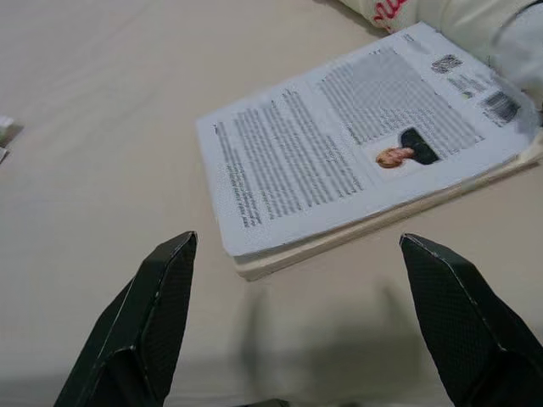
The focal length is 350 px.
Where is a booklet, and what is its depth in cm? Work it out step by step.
Location: (356, 145)
Edge pixels: (212, 202), (506, 82)
Size in pixels = √((506 − 212)² + (202 − 82)²) = 318 px
Physical size ≈ 20.4 cm
Distance = focal length × physical size ÷ size in pixels = 350 × 20.4 ÷ 318 = 22.5 cm
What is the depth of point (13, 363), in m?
0.23
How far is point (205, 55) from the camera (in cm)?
36.5
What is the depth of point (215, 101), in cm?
31.9
